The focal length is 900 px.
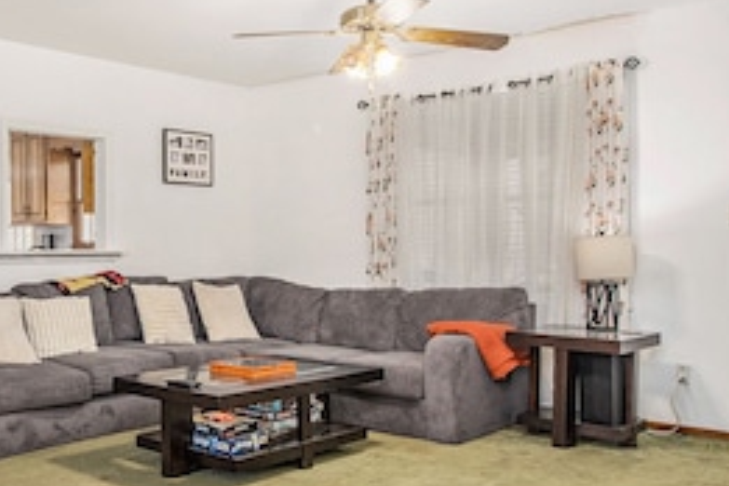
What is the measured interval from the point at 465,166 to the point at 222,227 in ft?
6.50

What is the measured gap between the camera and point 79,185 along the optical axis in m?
7.83

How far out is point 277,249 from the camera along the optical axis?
7037 millimetres

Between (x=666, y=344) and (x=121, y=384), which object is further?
(x=666, y=344)

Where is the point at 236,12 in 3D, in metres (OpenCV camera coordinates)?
(-0.73, -1.27, 5.00)

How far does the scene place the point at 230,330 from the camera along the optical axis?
6.05 metres

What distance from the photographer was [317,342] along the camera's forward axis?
241 inches

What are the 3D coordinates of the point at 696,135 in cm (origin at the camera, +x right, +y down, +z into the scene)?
(173, -57, 534)

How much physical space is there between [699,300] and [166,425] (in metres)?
3.05

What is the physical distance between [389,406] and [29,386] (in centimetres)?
197

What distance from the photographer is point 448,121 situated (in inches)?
242

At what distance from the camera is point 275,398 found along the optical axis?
402 cm

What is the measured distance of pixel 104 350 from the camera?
5.11 m

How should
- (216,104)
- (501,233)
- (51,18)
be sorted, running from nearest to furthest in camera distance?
(51,18)
(501,233)
(216,104)

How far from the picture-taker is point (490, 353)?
5.14 m

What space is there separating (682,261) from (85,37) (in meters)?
3.68

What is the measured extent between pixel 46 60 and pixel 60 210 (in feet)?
8.25

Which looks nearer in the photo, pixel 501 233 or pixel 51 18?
pixel 51 18

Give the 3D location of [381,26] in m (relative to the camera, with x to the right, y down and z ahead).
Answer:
(0.05, -0.96, 4.17)

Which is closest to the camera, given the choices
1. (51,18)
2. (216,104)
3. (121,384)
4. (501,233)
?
(121,384)

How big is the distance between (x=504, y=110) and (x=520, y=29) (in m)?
0.50

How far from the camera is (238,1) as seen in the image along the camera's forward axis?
478 cm

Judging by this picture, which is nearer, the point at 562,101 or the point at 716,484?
the point at 716,484
